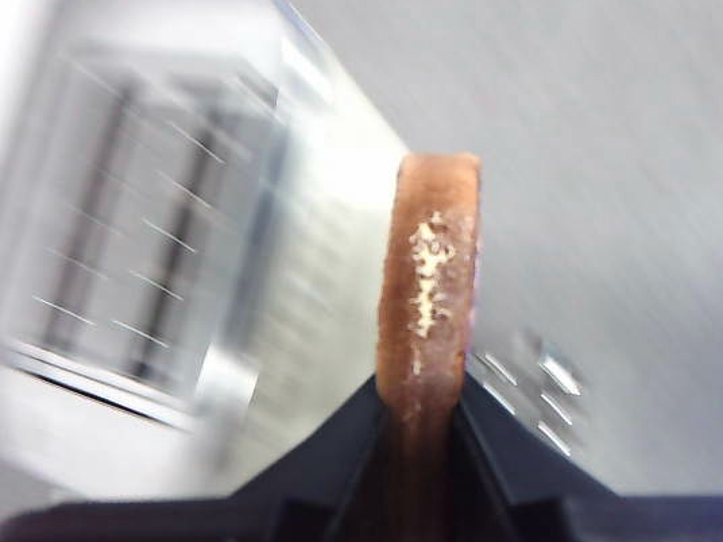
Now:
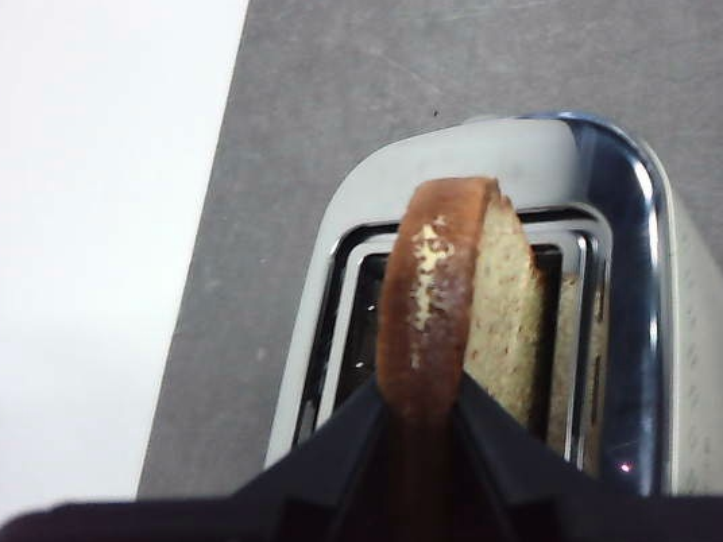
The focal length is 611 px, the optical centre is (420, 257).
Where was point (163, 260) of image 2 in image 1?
out of view
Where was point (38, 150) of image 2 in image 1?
out of view
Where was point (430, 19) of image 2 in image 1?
out of view
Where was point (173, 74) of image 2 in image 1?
out of view
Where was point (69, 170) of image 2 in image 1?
out of view
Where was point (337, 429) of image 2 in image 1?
on the gripper
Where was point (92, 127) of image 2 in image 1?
out of view
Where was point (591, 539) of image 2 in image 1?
on the gripper
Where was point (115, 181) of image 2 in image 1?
out of view
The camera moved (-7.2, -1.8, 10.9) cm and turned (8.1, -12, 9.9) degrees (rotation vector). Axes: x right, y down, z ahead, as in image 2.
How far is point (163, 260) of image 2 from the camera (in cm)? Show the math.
Same point in image 1: out of view, so can't triangulate
Depth by eye ≈ 60.9 cm
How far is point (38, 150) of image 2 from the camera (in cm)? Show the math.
Same point in image 1: out of view, so can't triangulate
Depth by eye ≈ 51.8 cm
